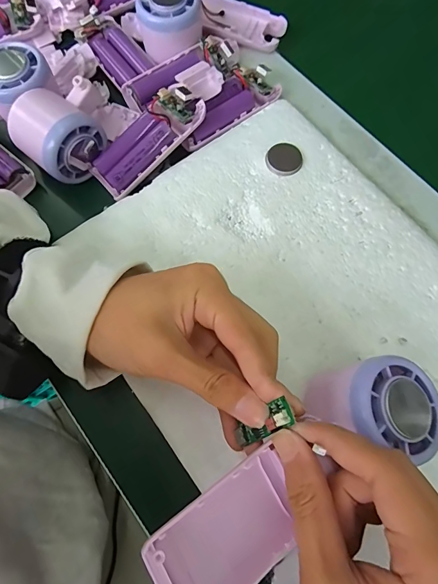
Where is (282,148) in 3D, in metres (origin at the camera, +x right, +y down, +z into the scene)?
(0.054, -0.122, 0.305)

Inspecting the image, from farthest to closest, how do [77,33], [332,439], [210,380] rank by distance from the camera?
1. [77,33]
2. [210,380]
3. [332,439]

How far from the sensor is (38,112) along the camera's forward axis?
0.286 metres

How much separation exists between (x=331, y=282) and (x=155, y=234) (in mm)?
139

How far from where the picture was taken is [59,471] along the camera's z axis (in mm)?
300

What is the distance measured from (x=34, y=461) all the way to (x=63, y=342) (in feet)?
0.494

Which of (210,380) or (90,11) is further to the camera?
(90,11)

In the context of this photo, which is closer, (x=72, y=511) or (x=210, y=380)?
(x=210, y=380)

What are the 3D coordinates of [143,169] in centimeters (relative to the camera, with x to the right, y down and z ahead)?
(-6.1, -9.9, 29.3)

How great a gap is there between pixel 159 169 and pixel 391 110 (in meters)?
0.695

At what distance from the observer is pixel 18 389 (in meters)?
0.224

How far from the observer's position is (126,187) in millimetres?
294

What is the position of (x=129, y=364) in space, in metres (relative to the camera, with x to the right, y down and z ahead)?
(-0.048, 0.039, 0.195)

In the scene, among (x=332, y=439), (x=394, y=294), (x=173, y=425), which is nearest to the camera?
(x=332, y=439)

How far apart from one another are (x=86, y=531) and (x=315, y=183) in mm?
333

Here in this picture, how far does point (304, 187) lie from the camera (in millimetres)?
297

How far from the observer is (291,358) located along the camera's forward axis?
0.837 feet

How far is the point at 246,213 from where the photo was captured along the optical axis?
29.6 centimetres

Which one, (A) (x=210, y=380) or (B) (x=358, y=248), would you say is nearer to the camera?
(A) (x=210, y=380)

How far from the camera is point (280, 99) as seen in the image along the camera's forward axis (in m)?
0.326

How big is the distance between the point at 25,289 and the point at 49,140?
0.132 meters

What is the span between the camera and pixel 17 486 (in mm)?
255
